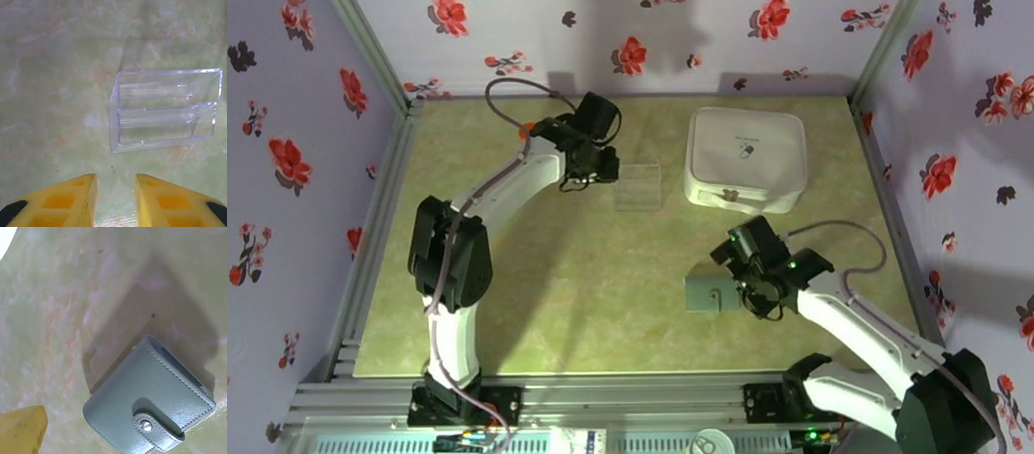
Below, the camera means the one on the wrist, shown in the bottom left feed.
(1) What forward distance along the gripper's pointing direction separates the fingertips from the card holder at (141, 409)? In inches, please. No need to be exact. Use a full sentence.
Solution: Only counting the approach direction, the card holder at (141, 409) is forward of the fingertip plane by 2 inches.
